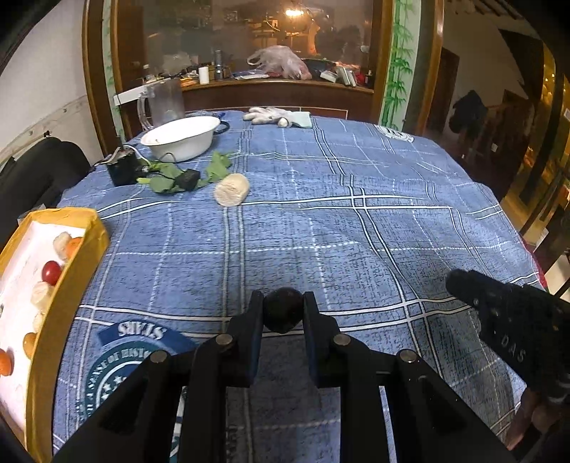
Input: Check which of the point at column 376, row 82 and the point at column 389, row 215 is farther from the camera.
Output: the point at column 376, row 82
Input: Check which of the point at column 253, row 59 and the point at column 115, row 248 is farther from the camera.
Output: the point at column 253, row 59
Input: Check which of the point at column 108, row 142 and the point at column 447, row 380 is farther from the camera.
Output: the point at column 108, row 142
